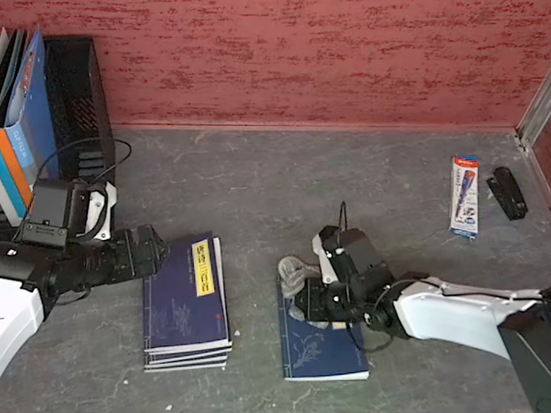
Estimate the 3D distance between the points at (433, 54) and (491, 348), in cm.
69.4
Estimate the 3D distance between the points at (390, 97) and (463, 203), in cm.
26.6
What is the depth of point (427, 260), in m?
1.044
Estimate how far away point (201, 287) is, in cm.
92.4
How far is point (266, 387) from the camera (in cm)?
88.3
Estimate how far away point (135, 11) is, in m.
1.037
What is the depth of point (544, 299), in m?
0.538
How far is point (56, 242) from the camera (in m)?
0.627
